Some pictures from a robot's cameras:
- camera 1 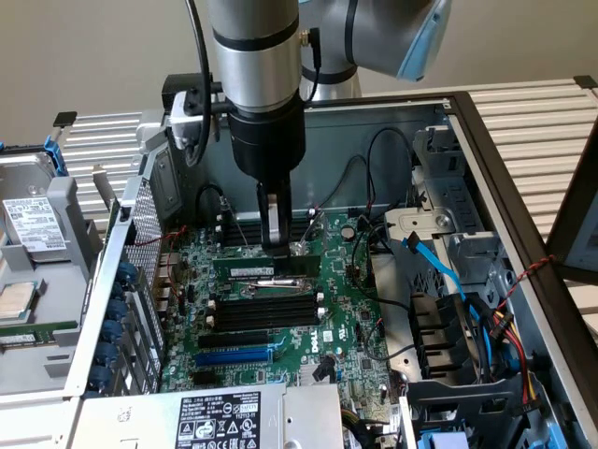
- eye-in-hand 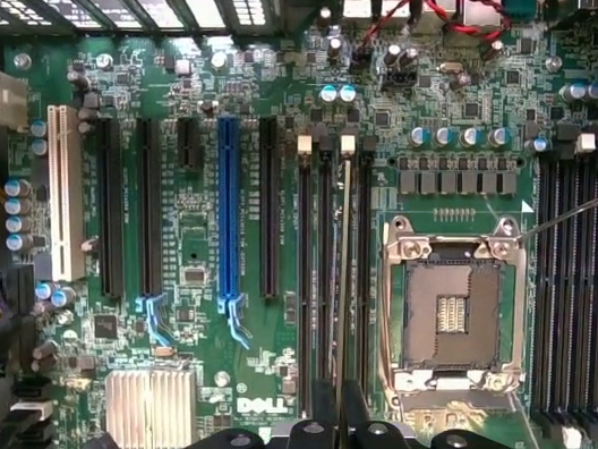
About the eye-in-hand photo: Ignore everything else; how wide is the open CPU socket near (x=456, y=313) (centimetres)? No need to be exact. 8
